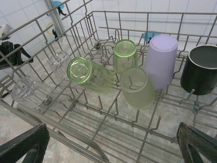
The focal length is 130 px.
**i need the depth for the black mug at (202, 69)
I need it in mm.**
280

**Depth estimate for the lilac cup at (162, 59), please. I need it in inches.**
12.0

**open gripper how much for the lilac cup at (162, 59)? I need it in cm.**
7.1

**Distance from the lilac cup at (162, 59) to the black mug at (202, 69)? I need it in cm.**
8.3

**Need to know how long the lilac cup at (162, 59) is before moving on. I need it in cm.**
15.0

